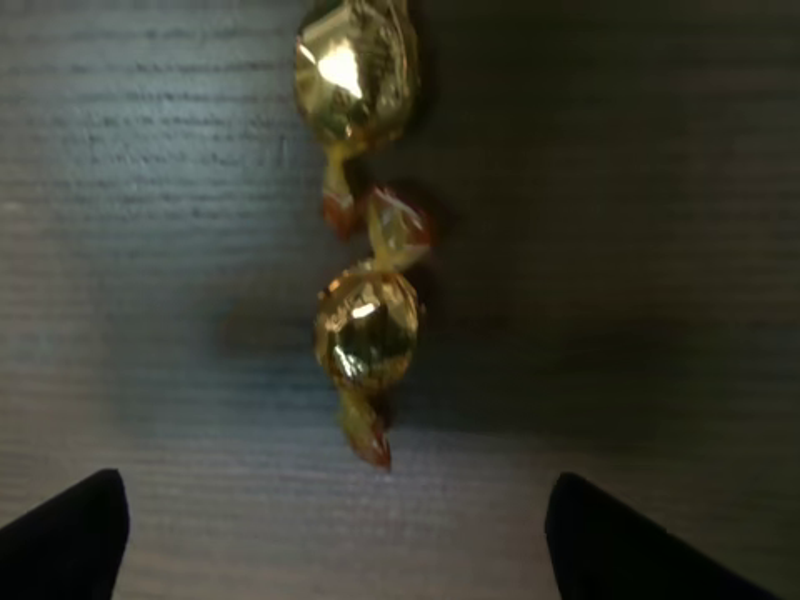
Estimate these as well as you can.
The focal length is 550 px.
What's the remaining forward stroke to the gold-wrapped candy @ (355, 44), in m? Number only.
0.023
